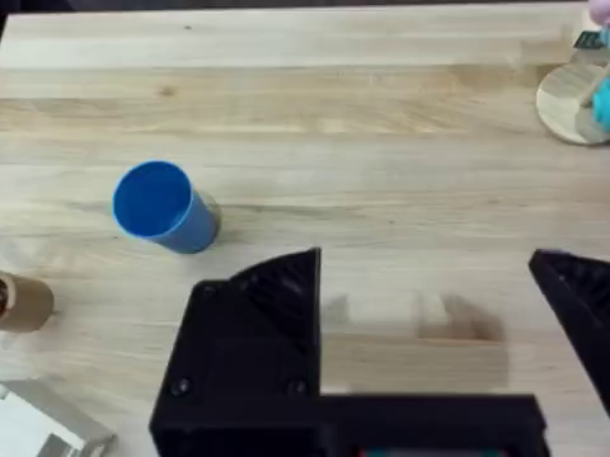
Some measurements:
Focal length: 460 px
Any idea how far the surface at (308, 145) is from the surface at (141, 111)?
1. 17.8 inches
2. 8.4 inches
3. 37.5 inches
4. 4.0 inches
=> 2
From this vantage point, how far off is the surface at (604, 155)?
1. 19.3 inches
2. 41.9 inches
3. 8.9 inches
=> 1
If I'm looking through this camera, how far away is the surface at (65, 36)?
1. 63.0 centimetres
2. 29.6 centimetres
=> 1
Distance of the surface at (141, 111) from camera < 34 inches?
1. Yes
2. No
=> 1
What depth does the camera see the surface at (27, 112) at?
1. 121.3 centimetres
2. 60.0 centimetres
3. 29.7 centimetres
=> 2
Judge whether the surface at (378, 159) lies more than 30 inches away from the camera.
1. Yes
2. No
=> 2
